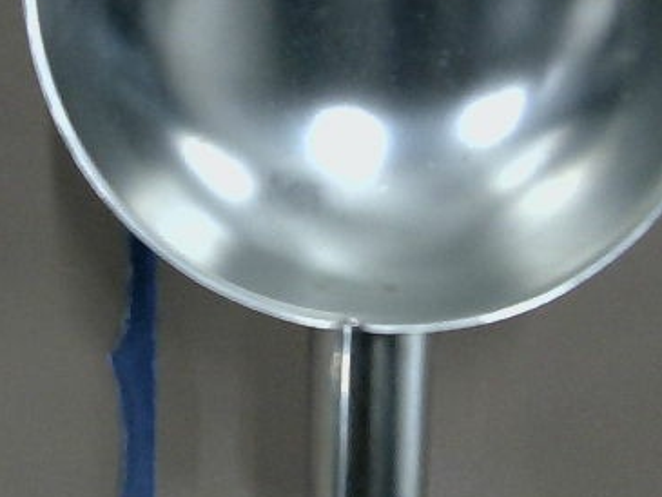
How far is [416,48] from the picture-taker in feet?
0.455

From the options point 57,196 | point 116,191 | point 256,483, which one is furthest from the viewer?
point 256,483

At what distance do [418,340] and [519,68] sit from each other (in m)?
0.047

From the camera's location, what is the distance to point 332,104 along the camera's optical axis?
0.137 m

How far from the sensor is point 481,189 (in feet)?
0.447

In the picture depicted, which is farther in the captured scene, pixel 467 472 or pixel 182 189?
pixel 467 472

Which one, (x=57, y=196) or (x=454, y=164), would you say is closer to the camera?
(x=454, y=164)

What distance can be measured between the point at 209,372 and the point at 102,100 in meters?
0.068

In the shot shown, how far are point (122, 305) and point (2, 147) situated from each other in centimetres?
3.9

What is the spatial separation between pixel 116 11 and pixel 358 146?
43mm

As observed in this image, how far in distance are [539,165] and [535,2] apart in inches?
1.06

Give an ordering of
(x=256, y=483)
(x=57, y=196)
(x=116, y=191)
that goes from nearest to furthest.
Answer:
(x=116, y=191) → (x=57, y=196) → (x=256, y=483)

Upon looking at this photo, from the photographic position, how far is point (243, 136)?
5.19 inches

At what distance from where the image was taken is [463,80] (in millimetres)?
139

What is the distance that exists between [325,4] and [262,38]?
12 mm

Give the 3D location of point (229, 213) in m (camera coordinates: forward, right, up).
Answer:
(0.128, -0.016, 0.005)

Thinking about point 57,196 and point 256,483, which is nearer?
point 57,196

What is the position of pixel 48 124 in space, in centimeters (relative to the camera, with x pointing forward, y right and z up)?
(15.5, -5.4, 2.4)

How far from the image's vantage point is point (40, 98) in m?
0.154

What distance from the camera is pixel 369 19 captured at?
5.43 inches

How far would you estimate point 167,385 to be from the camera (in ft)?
0.563

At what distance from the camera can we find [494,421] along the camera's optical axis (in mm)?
181

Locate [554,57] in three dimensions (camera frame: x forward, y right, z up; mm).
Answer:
(138, 36, 31)
